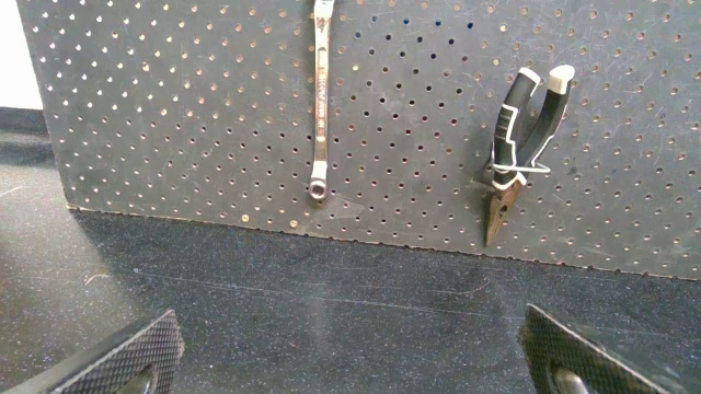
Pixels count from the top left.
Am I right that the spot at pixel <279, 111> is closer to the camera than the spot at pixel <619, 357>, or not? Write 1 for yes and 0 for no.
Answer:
0
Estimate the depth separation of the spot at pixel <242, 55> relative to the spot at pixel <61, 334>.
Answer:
5.5 centimetres
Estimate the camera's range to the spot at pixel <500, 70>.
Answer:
29.3 centimetres
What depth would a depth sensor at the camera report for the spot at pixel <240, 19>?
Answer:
30.4 centimetres
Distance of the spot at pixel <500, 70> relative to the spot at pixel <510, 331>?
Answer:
21.2 centimetres
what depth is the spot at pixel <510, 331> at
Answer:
27.9 centimetres
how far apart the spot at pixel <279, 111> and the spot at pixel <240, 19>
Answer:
8.3 centimetres
